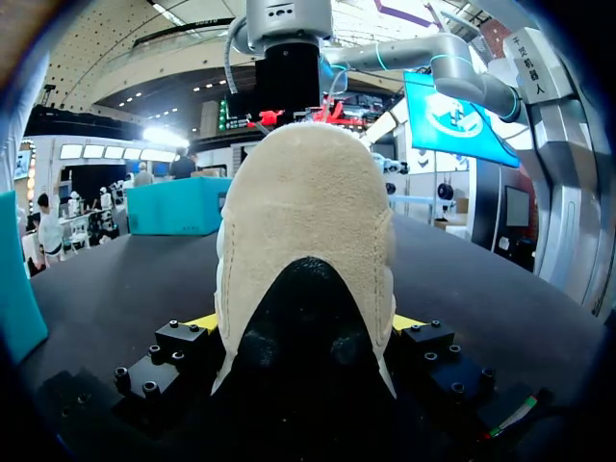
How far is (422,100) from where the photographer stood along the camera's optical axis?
107.0 cm

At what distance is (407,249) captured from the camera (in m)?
0.34

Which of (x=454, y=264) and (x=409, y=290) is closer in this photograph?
(x=409, y=290)

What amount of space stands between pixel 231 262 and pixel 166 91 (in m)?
6.59

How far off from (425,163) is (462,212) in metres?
1.89

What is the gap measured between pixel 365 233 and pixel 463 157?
364.9 centimetres

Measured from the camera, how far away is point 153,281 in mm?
204

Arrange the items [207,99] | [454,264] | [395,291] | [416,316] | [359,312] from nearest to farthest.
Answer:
[359,312] → [416,316] → [395,291] → [454,264] → [207,99]

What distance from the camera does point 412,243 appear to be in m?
0.38

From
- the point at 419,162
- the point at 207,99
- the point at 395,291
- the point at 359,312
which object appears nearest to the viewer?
the point at 359,312

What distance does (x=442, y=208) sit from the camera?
8.344 feet

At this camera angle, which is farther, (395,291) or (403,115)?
(403,115)

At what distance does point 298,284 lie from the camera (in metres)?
0.06

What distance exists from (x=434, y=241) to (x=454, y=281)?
0.712ft

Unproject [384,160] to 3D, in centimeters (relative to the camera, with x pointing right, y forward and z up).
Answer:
(119.7, 280.1, 115.6)

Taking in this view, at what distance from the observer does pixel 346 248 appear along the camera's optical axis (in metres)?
0.07

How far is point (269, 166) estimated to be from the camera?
6.7cm

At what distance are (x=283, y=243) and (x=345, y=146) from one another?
0.04 metres

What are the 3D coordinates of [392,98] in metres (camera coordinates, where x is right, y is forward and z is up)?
(2.605, 4.733, 4.153)

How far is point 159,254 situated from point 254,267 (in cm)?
34.6

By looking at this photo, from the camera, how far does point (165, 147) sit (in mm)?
4673

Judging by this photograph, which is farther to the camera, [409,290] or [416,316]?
[409,290]

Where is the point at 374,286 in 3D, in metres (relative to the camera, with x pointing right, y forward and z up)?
(0.024, 0.067, -0.018)
